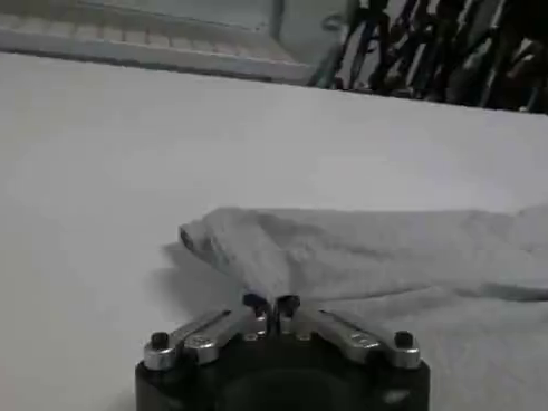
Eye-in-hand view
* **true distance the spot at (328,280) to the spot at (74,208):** 19.1cm.
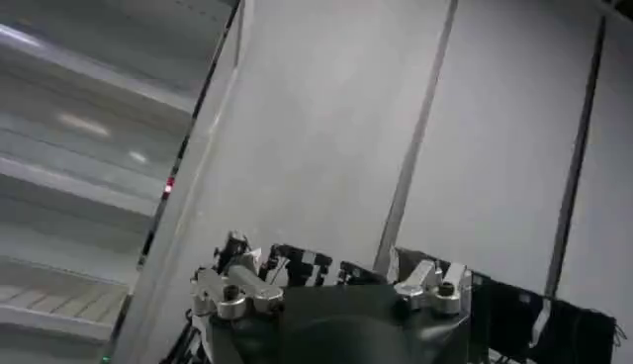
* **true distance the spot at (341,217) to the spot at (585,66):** 203.5cm.
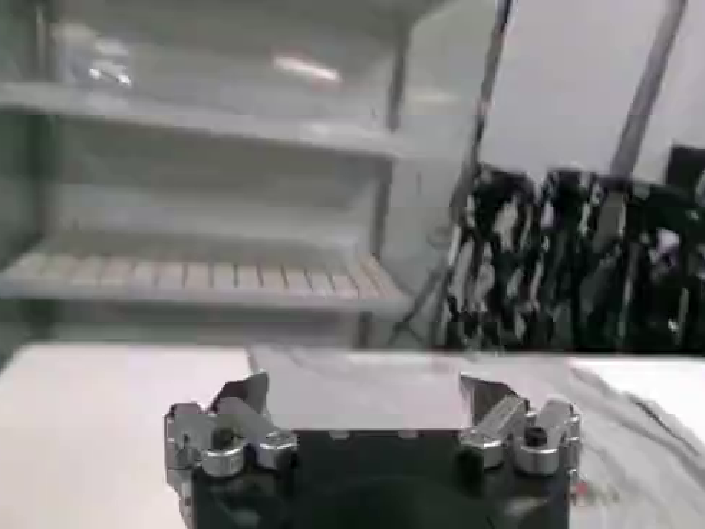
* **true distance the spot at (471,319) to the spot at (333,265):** 41.3cm.
